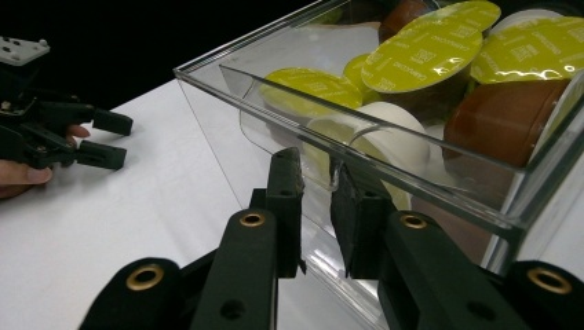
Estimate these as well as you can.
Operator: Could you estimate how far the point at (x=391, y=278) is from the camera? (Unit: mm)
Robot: 72 millimetres
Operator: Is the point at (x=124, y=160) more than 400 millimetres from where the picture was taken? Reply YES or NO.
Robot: NO
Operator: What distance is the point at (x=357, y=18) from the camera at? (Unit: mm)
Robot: 215 millimetres
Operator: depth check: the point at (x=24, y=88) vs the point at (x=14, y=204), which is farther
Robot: the point at (x=14, y=204)
